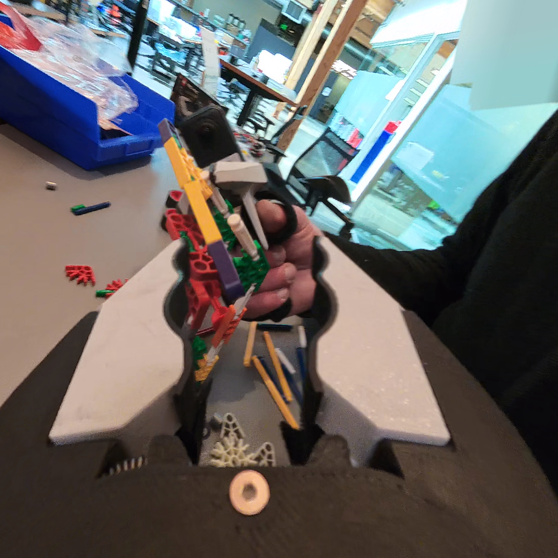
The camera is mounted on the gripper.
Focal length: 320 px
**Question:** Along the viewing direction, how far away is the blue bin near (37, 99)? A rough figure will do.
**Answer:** Approximately 40cm

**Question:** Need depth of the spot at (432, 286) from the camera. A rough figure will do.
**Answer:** Approximately 39cm

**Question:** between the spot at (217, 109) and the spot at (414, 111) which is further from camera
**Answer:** The spot at (414, 111)

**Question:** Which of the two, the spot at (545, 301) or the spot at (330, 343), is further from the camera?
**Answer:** The spot at (545, 301)

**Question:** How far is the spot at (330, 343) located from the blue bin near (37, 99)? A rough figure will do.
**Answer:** Approximately 53cm

